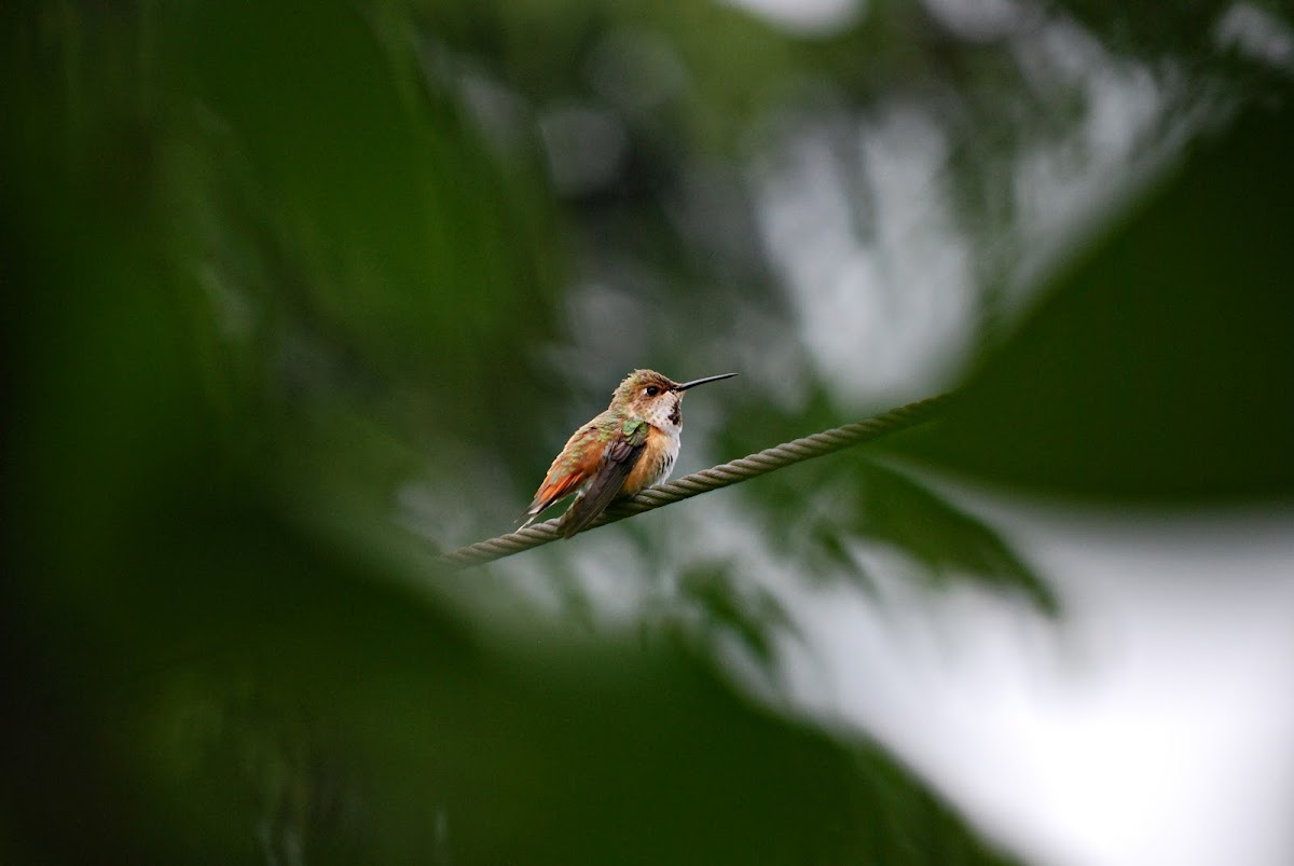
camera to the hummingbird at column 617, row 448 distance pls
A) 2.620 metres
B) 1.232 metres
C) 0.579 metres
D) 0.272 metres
C) 0.579 metres
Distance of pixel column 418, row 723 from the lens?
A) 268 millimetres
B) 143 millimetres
A) 268 millimetres
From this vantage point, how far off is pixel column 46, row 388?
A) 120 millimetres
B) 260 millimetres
B) 260 millimetres
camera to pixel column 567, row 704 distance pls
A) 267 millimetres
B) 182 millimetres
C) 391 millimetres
A) 267 millimetres
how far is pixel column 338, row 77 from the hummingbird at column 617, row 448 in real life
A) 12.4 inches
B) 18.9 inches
A) 12.4 inches
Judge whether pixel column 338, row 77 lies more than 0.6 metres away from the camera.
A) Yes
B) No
B) No
